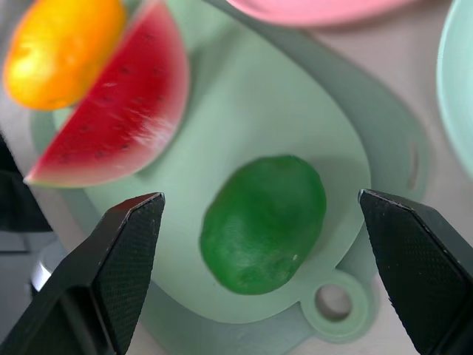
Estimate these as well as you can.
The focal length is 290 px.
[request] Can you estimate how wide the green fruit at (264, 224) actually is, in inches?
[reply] 2.1 in
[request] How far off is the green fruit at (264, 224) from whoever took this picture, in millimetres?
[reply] 132 mm
